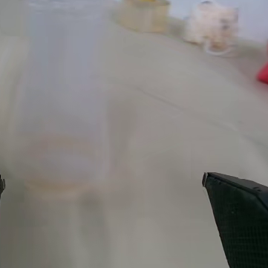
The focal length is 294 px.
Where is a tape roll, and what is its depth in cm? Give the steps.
Location: (144, 10)
Edge pixels: (117, 10), (168, 16)
Size in the image = √((168 − 117)² + (16 − 10)²) = 51 px
True size ≈ 10.3 cm
Depth = focal length × true size ÷ size in the image = 294 × 10.3 ÷ 51 = 59.4 cm
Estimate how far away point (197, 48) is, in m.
0.545
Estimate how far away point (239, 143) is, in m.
0.317
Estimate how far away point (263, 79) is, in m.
0.448
